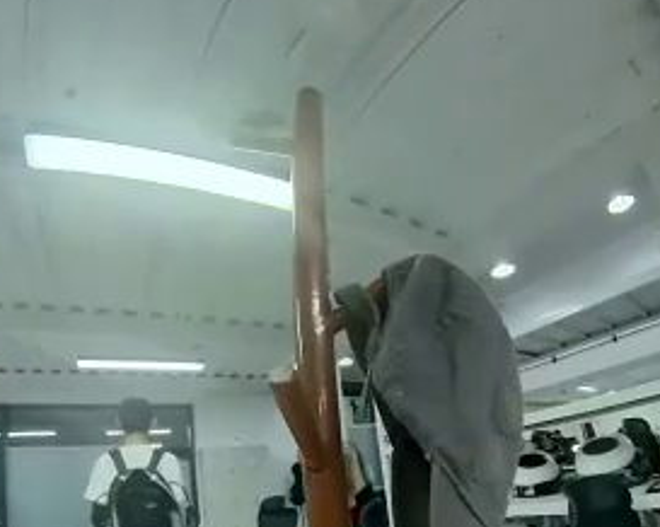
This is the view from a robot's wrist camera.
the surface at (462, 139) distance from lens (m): 1.97
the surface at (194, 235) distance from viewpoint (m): 2.53
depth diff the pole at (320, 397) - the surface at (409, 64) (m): -1.36
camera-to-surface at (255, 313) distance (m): 3.60
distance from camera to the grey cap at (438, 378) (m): 0.20
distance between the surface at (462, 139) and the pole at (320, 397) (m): 2.01
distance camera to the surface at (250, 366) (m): 4.82
